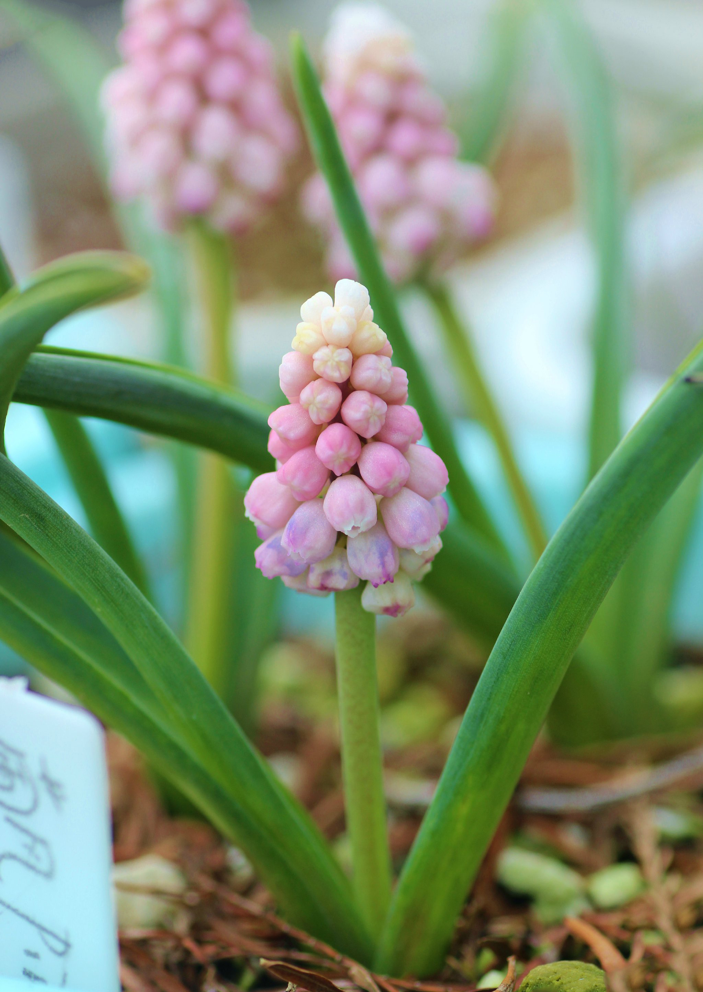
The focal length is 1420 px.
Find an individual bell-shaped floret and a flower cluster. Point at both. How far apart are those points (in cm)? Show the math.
Individual bell-shaped floret: pixel (309, 533), depth ~ 11.5 cm
Flower cluster: pixel (348, 463), depth ~ 11.5 cm
Difference in the image plane ~ 0.6 cm
Depth difference = 11.5 - 11.5 = 0.0 cm
Distance = sqrt(difference in the image plane**2 + depth difference**2) = sqrt(0.6**2 + 0.0**2) = 0.6 cm
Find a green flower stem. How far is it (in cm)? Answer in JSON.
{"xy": [213, 473], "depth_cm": 19.2}
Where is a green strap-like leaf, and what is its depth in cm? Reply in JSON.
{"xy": [383, 286], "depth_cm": 15.6}
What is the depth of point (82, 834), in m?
0.130
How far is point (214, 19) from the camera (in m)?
0.183
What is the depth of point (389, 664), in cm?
23.3
